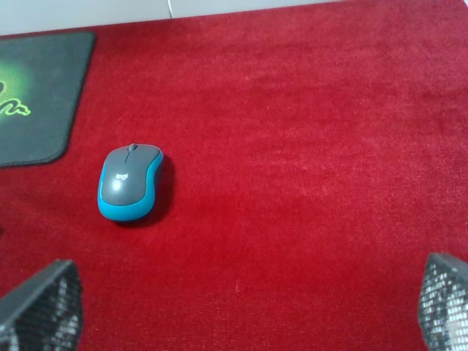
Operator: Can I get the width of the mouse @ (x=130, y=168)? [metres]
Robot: It's about 0.056 m across.
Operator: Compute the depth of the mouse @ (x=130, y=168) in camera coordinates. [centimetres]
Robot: I'd say 42.4 cm.
